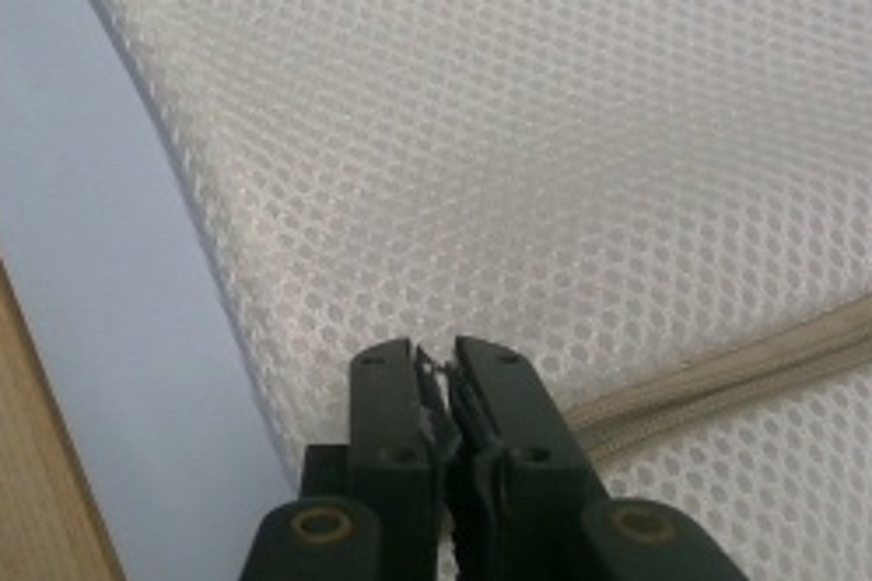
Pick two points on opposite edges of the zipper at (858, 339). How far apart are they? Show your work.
Real size ≈ 1.1 cm
Opposite edges: (843, 305), (868, 363)
Size in the image = √((868 − 843)² + (363 − 305)²) = 63 px
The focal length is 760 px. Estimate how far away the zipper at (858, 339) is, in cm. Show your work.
Distance = focal length × real size ÷ size in the image = 760 × 1.1 ÷ 63 = 13.3 cm
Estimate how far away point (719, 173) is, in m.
0.146
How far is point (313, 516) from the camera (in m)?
0.069
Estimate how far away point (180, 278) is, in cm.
14.2
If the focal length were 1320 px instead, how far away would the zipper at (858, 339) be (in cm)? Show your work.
Distance = focal length × real size ÷ size in the image = 1320 × 1.1 ÷ 63 = 23.0 cm
